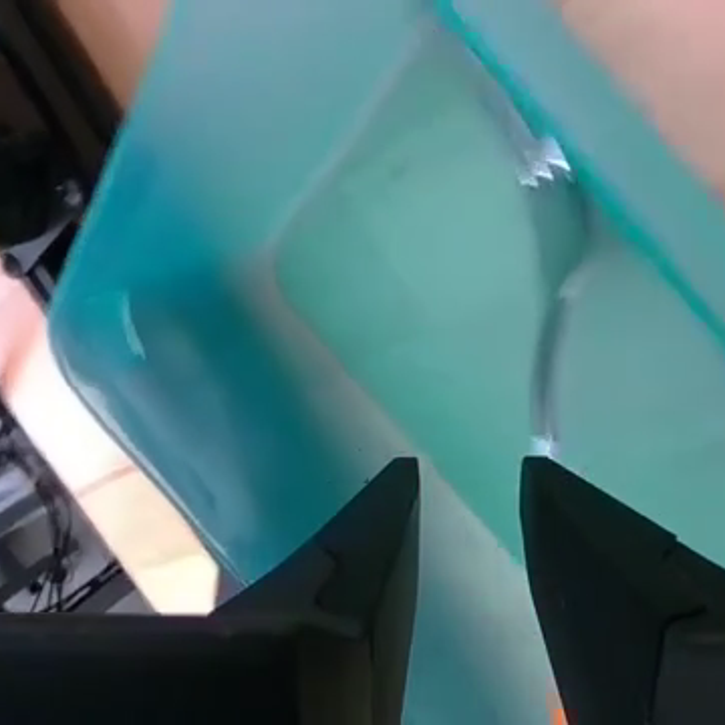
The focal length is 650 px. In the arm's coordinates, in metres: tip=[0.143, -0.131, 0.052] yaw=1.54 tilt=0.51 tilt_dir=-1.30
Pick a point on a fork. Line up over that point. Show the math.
Fork: at (548, 222)
Going straight down, the gripper lands at: (575, 333)
Offset right in the picture ≈ -0.010 m
Offset up in the picture ≈ 0.027 m
Picture right, in the arm's axes = (cos(yaw), sin(yaw)) = (cos(1.54), sin(1.54)) = (0.031, 1.000)
Picture up, in the arm's axes = (-sin(yaw), cos(yaw)) = (-1.000, 0.031)
Move = offset right × picture right + offset up × picture up = -0.010 × (0.031, 1.000) + 0.027 × (-1.000, 0.031) = (-0.027, -0.009) m
New position = tip + move = (0.143, -0.131) + (-0.027, -0.009) = (0.116, -0.140) m
Length of the move = √((-0.027)² + (-0.009)²) = 0.028 m
Lined up before the move (within 0.02 m)? 0.028 ≥ 0.02, so no
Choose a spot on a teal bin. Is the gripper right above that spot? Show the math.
Teal bin: at (359, 262)
Going straight down, the gripper lands at: (575, 333)
Offset right in the picture ≈ -0.060 m
Offset up in the picture ≈ 0.010 m
Picture right, in the arm's axes = (cos(yaw), sin(yaw)) = (cos(1.54), sin(1.54)) = (0.031, 1.000)
Picture up, in the arm's axes = (-sin(yaw), cos(yaw)) = (-1.000, 0.031)
Move = offset right × picture right + offset up × picture up = -0.060 × (0.031, 1.000) + 0.010 × (-1.000, 0.031) = (-0.012, -0.060) m
New position = tip + move = (0.143, -0.131) + (-0.012, -0.060) = (0.131, -0.191) m
Length of the move = √((-0.012)² + (-0.060)²) = 0.061 m
Lined up (within 0.02 m)? 0.061 ≥ 0.02, so no
